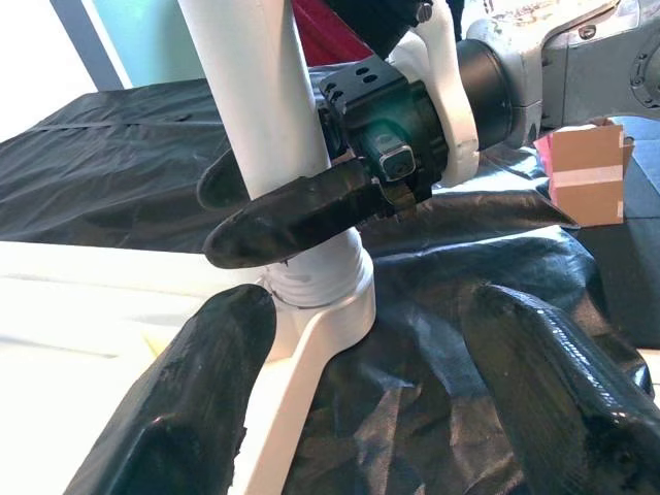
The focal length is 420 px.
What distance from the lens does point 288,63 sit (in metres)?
0.145

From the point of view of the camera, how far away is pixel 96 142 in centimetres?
44.0

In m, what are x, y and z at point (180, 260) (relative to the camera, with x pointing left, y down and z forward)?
(0.081, 0.005, 0.220)

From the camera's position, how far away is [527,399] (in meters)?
0.073

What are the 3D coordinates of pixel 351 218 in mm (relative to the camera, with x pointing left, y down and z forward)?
(-5, -12, 154)

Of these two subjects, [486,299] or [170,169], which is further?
[170,169]

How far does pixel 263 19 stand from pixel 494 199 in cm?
17.4

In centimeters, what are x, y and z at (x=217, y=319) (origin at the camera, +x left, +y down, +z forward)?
(2.3, 1.3, 8.1)

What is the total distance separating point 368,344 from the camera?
0.644 ft

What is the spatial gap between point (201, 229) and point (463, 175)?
0.577 ft

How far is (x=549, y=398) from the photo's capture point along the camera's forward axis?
68mm

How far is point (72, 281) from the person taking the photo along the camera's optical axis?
251 millimetres

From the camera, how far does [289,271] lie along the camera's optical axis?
182mm

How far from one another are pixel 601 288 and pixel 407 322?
9.1 cm

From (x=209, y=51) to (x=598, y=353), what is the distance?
14.2cm

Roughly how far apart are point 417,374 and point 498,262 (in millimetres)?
79

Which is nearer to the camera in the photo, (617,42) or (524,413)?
(524,413)

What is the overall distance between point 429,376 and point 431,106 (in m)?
0.106

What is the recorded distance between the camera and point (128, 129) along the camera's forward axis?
45.7 centimetres

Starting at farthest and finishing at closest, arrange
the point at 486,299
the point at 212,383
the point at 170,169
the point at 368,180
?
the point at 170,169 > the point at 368,180 > the point at 486,299 > the point at 212,383

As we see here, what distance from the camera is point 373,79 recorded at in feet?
0.528

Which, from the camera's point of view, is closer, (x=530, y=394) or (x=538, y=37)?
(x=530, y=394)

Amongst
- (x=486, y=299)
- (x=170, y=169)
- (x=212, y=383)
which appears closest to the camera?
(x=212, y=383)
